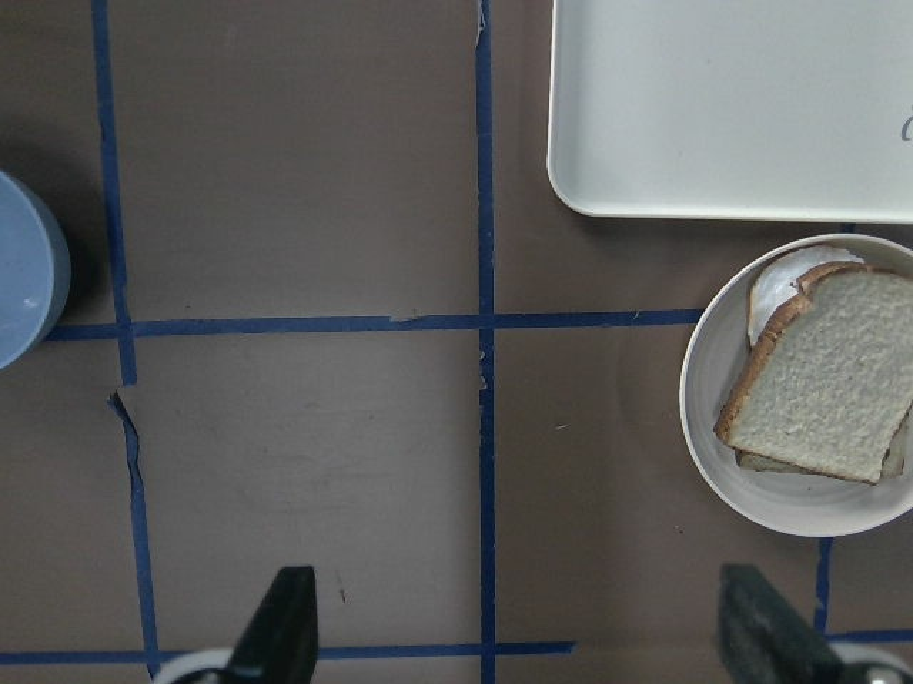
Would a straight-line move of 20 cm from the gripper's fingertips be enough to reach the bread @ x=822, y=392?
no
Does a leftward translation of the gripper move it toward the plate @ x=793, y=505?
no
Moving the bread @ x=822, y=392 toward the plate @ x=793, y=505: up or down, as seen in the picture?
down
